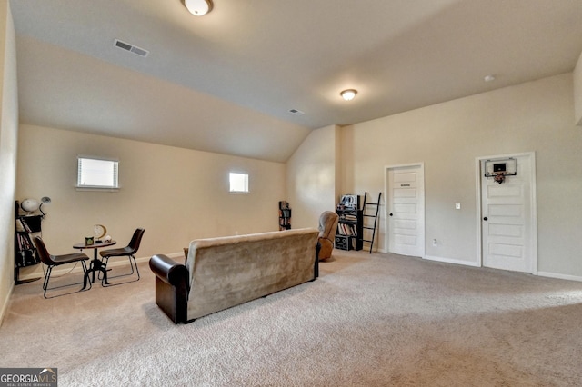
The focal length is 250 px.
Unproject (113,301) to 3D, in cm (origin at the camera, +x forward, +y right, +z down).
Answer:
(318, -227, 138)

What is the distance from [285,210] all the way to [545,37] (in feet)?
20.8

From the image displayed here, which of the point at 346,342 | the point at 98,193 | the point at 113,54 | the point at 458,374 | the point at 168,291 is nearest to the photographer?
the point at 458,374

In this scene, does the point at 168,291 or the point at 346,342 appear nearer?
the point at 346,342

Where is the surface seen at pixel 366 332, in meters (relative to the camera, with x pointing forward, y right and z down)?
(2.43, 0.73, 1.36)

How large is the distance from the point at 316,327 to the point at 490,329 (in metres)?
1.74

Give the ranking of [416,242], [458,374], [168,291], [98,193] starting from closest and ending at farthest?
[458,374]
[168,291]
[98,193]
[416,242]

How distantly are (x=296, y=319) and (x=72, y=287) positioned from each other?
3.40 meters

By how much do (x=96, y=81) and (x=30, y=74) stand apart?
2.47 feet

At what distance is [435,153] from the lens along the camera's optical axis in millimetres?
5402

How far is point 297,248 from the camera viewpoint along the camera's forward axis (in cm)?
359

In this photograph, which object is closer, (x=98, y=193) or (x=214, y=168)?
(x=98, y=193)

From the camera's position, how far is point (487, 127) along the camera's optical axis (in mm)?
4762

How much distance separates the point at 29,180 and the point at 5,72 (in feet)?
8.02

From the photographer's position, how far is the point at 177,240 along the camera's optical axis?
576 centimetres

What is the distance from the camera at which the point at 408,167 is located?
19.2ft

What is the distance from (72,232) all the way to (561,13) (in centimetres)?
756

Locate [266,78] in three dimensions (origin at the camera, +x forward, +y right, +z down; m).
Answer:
(4.20, -0.41, -1.93)

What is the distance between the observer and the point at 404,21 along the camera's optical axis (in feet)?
9.25

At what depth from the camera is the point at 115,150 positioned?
195 inches

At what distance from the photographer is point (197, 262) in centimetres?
260

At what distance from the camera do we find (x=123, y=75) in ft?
13.0

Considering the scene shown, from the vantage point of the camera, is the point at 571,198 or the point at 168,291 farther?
the point at 571,198
